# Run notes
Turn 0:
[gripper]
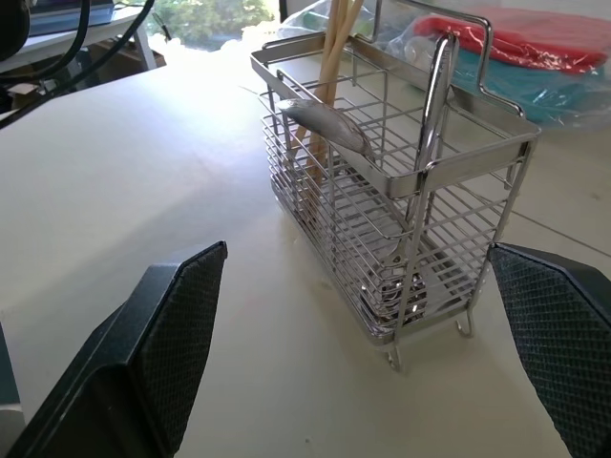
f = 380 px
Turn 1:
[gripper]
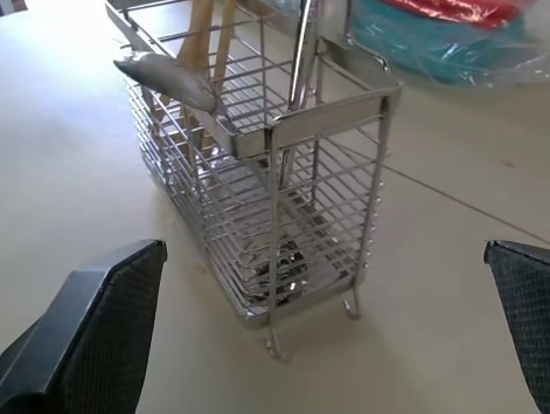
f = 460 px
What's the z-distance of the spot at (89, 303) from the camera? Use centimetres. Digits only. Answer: 6.7
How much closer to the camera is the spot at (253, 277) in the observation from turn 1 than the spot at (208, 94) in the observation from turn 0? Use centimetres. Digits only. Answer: 35.3
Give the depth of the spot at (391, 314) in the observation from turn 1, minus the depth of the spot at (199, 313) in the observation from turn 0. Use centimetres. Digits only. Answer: 19.6
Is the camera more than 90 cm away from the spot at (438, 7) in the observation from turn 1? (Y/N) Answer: N.
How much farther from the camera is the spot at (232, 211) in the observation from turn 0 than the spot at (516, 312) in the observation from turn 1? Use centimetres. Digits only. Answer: 29.1
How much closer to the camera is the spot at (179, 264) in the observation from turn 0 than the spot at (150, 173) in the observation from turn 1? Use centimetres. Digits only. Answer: 31.9
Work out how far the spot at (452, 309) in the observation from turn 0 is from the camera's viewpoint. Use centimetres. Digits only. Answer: 24.6
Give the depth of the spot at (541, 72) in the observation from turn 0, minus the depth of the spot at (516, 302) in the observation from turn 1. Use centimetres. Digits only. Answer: 33.1
